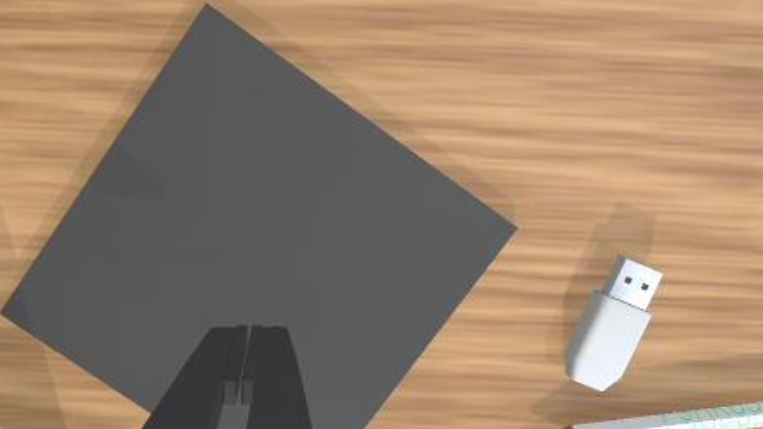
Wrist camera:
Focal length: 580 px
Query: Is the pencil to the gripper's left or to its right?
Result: Right!
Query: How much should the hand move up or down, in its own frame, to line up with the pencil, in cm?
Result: 4.4 centimetres down relative to the gripper axis.
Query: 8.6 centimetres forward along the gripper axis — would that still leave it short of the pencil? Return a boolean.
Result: False
